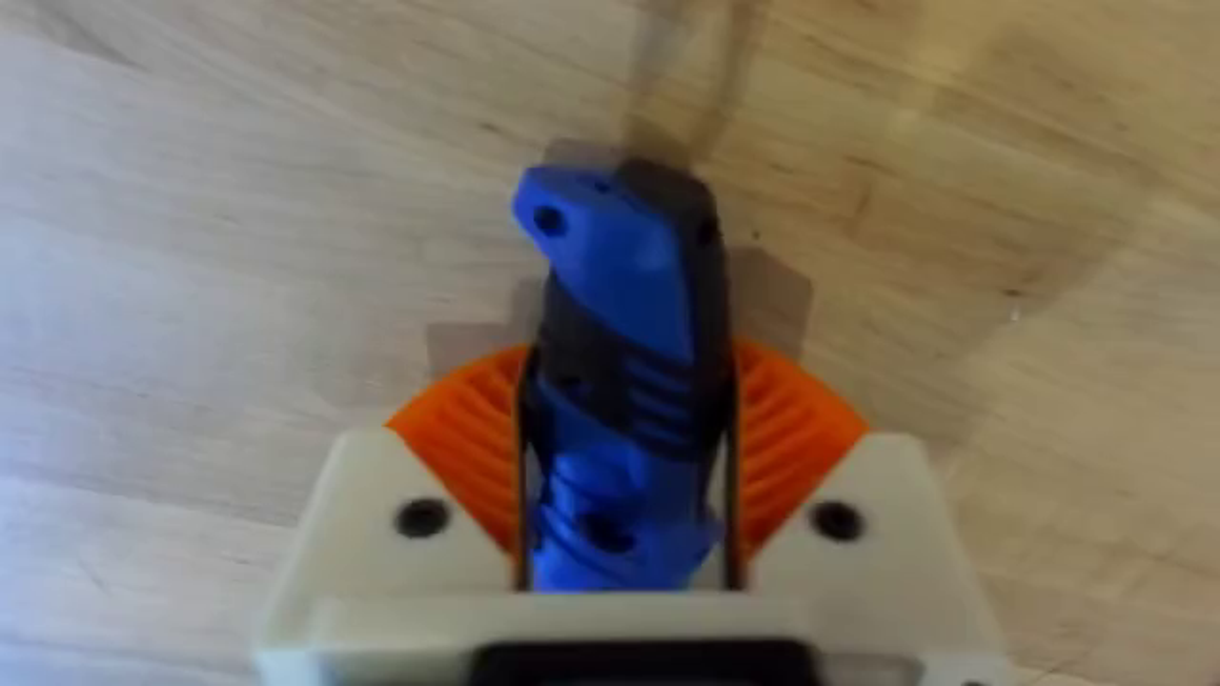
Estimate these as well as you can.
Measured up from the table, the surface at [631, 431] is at 5.2 centimetres.
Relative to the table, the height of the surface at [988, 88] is 0.0 centimetres.
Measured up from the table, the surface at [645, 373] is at 4.9 centimetres.
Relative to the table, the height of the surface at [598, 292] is 4.4 centimetres.
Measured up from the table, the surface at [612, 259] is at 4.3 centimetres.
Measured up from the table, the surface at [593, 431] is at 5.1 centimetres.
